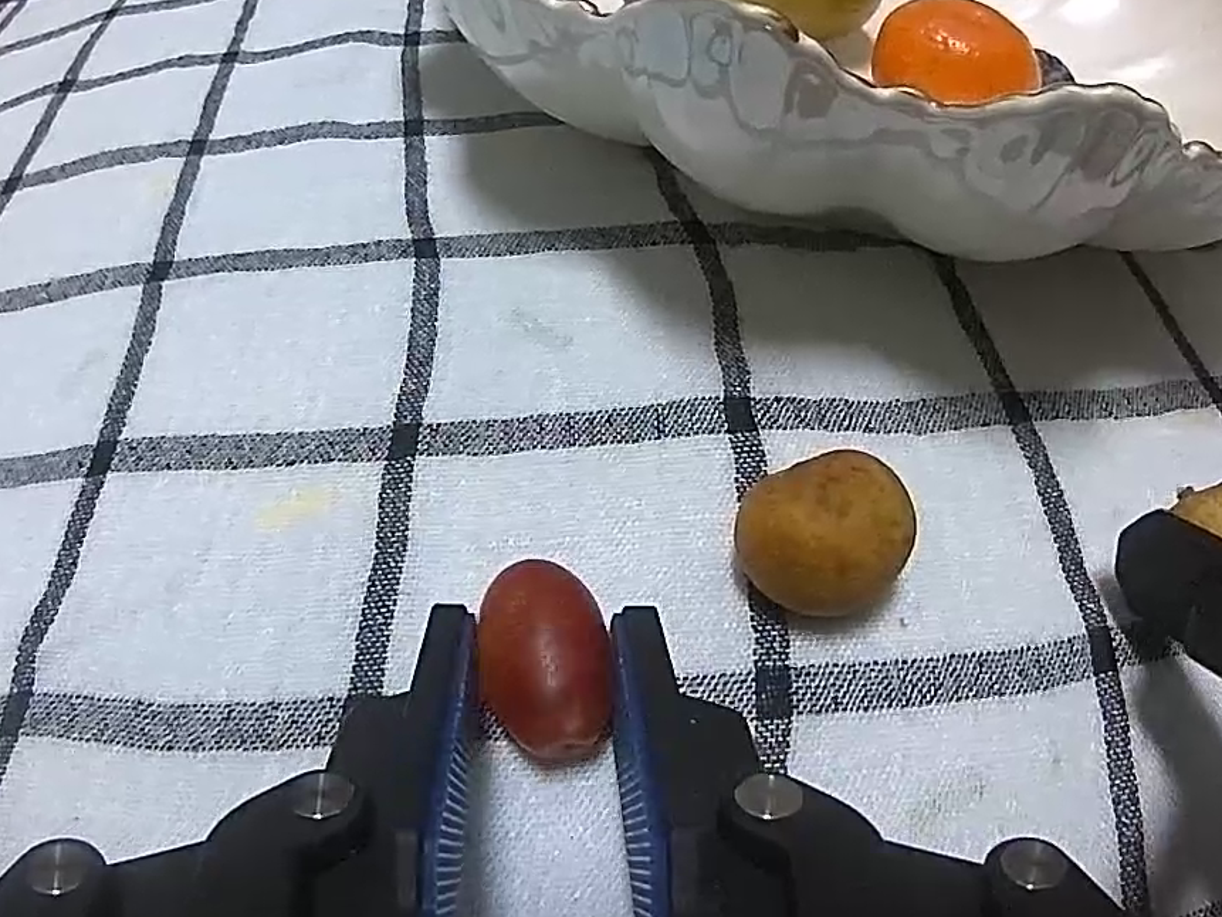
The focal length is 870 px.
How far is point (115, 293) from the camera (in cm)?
18.4
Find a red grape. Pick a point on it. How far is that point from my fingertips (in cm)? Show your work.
Where the fingertips would meet: at (539, 637), depth ≈ 13.1 cm
Red grape: at (544, 669), depth ≈ 11.2 cm
Ahead = object depth - fingertip depth = 11.2 - 13.1 = -1.9 cm
Right of the fingertips ≈ 0.1 cm
Down from the fingertips ≈ 0.0 cm
Distance = √(ahead² + right² + down²) = √((-1.9)² + 0.1² + 0.0²) = 1.9 cm
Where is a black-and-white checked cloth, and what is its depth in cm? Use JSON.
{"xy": [125, 327], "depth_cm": 17.7}
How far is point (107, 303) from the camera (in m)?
0.182
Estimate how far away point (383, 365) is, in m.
0.169
